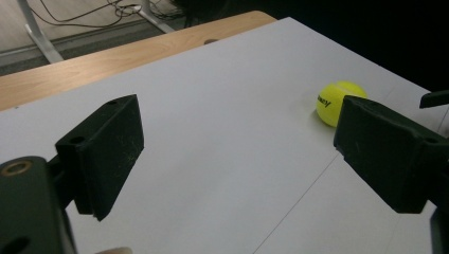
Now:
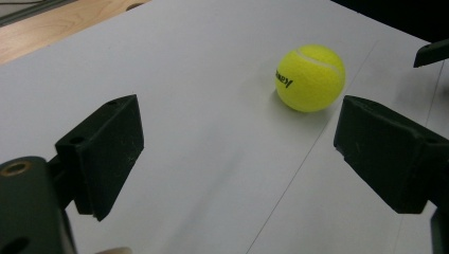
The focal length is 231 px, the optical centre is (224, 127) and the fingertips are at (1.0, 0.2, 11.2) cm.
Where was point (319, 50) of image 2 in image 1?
[351, 84]
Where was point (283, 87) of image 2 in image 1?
[322, 106]
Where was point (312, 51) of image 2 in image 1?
[346, 84]
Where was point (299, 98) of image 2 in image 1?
[334, 115]
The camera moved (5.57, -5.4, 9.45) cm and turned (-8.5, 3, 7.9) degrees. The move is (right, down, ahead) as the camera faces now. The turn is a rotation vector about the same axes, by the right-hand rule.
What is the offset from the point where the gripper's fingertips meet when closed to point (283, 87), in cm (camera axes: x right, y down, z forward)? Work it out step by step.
In image 1: (322, 106)
Lens distortion: small
Without the rotation = (322, 106) rotated by (8.5, -3, -7.9) degrees = (304, 59)
Shift in y = 59 - 87 = -28 px
Pixels from centre = 59 - 127 = -68 px
Depth = (focal length · move down - pixels from centre · move ahead) / shift = (231 · (-5.4) - (-68) · 9.45) / (-28) = (-1247.4 - (-642.6)) / (-28) = -604.8 / (-28) = 21.6 cm
Right of the camera = (x - centre x) · depth / focal length = (283 - 224) · 21.6 / 231 = 5.5 cm
Down from the camera = (y - centre y) · depth / focal length = (87 - 127) · 21.6 / 231 = -3.7 cm
From the fingertips = (right, down, depth) - fingertips = (5.5, -3.7, 21.6) - (1.0, 0.2, 11.2) = (4.5, -3.9, 10.4) cm
Would the fingertips close on that exact spot? no
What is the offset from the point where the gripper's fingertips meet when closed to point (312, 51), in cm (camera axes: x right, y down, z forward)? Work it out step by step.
In image 1: (346, 84)
Lens distortion: small
Without the rotation = (346, 84) rotated by (8.5, -3, -7.9) degrees = (326, 33)
Shift in y = 33 - 51 = -18 px
Pixels from centre = 33 - 127 = -94 px
Depth = (focal length · move down - pixels from centre · move ahead) / shift = (231 · (-5.4) - (-94) · 9.45) / (-18) = (-1247.4 - (-888.3)) / (-18) = -359.1 / (-18) = 20.0 cm
Right of the camera ≈ 7.8 cm
Down from the camera ≈ -6.7 cm
From the fingertips = (right, down, depth) - fingertips = (7.8, -6.7, 20.0) - (1.0, 0.2, 11.2) = (6.8, -6.9, 8.8) cm
Would the fingertips close on that exact spot? no
